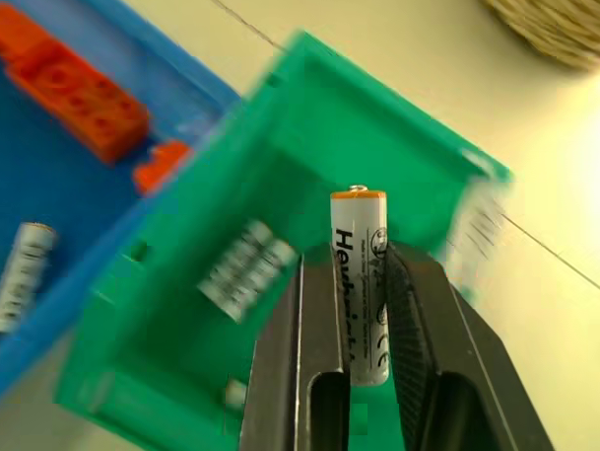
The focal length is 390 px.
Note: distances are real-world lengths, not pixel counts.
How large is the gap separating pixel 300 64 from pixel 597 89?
1.069 ft

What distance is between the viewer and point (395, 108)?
17.3cm

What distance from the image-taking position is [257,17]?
25.4 cm

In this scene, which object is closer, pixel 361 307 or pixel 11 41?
pixel 361 307

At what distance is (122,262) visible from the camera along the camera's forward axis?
0.12 meters

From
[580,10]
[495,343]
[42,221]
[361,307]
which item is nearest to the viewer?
[495,343]

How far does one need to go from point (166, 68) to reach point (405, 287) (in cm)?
19.4

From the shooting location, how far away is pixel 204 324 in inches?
7.49

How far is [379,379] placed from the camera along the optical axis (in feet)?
0.32

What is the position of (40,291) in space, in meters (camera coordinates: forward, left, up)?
(0.170, 0.114, -0.029)

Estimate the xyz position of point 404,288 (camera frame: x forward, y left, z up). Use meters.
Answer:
(0.074, -0.020, -0.012)

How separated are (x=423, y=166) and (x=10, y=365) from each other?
191 mm

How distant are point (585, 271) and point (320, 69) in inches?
10.07

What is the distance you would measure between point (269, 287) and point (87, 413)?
0.328ft

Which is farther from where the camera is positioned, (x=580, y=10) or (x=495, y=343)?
(x=580, y=10)

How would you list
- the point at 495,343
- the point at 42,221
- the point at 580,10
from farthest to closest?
the point at 580,10
the point at 42,221
the point at 495,343

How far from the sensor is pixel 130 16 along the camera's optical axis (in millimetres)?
211

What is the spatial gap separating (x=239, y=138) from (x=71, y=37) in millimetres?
127

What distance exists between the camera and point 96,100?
192 millimetres

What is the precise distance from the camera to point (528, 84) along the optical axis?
12.69 inches

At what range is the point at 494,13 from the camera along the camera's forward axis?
0.34 m

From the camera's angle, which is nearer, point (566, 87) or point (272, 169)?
point (272, 169)

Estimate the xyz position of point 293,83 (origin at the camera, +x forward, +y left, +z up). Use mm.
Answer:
(175, 3, 64)
